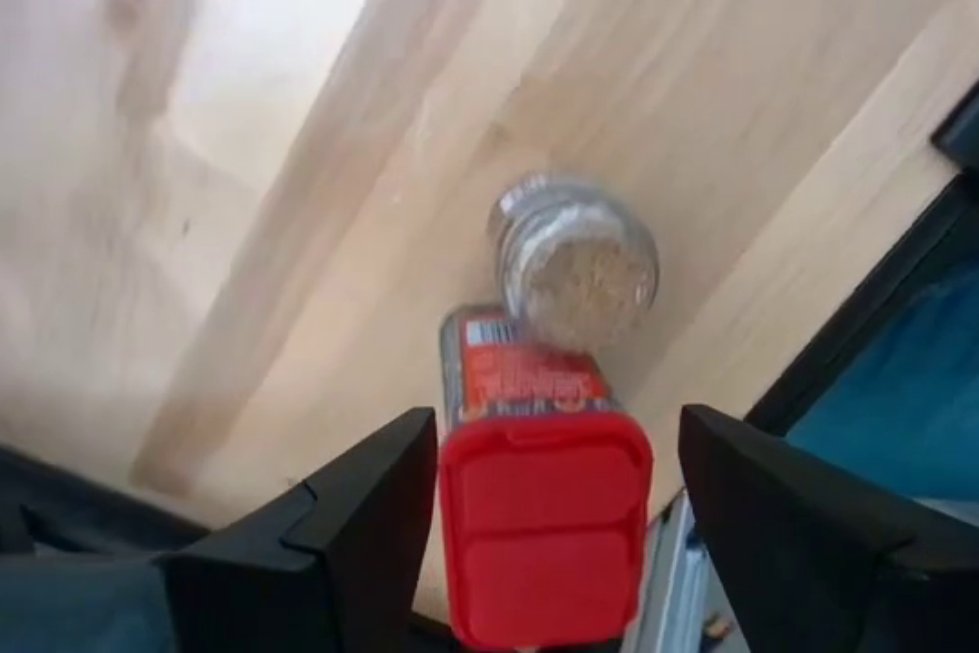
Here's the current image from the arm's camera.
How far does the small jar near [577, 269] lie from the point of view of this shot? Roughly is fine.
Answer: It's roughly 0.13 m from the lens.
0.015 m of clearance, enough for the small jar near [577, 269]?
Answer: no
